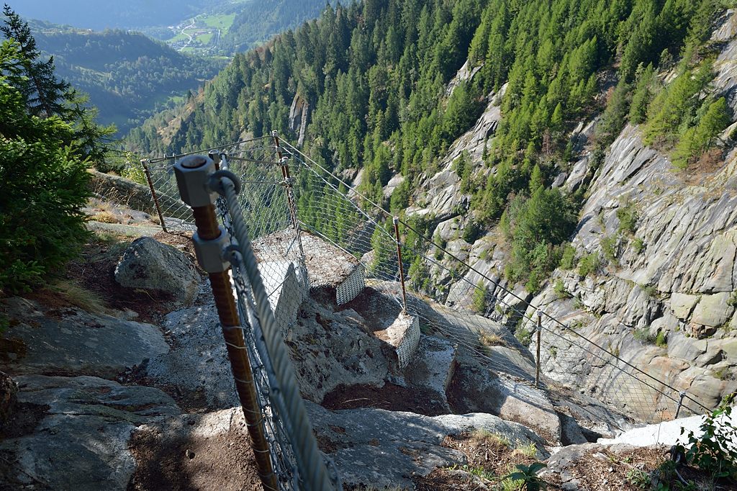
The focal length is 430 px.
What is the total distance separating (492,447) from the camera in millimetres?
4164

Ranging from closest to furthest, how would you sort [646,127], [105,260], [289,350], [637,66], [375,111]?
[289,350] < [105,260] < [646,127] < [637,66] < [375,111]

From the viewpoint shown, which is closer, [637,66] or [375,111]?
[637,66]

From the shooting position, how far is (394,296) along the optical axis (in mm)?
7152

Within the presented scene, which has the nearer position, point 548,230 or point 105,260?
point 105,260

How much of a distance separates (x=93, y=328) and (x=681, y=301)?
24.0m

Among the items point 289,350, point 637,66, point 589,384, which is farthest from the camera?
point 637,66

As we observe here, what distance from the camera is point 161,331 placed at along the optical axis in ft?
16.2

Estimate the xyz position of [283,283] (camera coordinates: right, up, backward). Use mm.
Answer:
(-1004, -445, -5047)

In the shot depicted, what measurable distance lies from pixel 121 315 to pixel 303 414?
15.5 ft

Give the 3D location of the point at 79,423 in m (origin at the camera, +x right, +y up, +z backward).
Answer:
(-2.04, -1.26, -3.03)

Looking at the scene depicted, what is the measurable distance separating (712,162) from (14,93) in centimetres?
2774

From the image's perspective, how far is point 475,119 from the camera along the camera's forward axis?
4991 cm

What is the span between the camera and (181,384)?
415cm

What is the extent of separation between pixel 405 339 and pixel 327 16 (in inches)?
3150

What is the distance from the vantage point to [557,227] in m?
31.3

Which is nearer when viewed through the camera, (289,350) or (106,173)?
(289,350)

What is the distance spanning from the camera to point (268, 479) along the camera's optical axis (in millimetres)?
2213

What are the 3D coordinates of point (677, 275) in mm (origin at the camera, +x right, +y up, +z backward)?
(15191, -1468, -21078)

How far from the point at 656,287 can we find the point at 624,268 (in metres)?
2.75

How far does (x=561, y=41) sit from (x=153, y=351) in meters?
46.9

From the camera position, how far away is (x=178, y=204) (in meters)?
12.1

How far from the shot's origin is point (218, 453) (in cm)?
303
